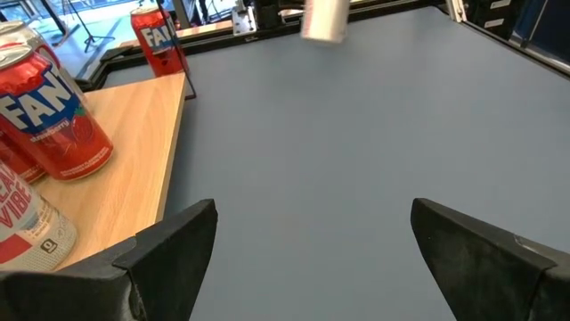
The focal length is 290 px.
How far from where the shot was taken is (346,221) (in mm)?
294

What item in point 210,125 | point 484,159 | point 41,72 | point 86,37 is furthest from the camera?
point 86,37

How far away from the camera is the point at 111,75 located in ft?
2.212

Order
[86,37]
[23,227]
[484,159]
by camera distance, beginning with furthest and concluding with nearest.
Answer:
[86,37]
[484,159]
[23,227]

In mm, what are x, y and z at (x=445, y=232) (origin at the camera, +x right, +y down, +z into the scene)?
(48, 20, 87)

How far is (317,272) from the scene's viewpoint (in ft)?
0.840

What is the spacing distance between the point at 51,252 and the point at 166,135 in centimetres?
17.5

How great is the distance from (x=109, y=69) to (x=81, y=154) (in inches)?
19.15

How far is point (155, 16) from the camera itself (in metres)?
0.499

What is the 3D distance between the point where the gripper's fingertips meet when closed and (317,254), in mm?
174

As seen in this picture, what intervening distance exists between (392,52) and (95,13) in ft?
12.522

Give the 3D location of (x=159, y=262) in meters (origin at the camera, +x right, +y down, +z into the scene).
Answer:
(-0.030, 0.023, 0.068)

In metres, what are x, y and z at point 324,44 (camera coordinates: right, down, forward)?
(0.085, -0.276, 0.659)

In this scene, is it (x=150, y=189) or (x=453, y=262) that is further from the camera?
(x=150, y=189)

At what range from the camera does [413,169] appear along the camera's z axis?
337 mm

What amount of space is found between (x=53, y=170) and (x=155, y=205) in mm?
121

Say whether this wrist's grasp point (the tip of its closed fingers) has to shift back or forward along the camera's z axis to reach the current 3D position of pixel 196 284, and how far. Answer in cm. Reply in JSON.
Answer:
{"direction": "back", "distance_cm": 2.0}

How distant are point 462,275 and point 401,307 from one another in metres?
0.168

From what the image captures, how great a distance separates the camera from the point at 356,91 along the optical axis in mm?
484

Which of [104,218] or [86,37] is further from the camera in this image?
[86,37]

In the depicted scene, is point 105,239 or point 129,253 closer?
point 129,253

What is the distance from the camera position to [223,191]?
1.146 feet

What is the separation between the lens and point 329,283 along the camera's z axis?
24.6cm

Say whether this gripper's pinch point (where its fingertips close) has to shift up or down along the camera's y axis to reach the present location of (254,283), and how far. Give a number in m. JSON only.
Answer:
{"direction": "down", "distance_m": 0.086}

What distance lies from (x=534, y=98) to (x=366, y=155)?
27.4cm

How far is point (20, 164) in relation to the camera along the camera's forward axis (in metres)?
0.295

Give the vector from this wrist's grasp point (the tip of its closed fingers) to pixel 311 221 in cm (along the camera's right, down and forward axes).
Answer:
(1.4, 4.0, 19.0)
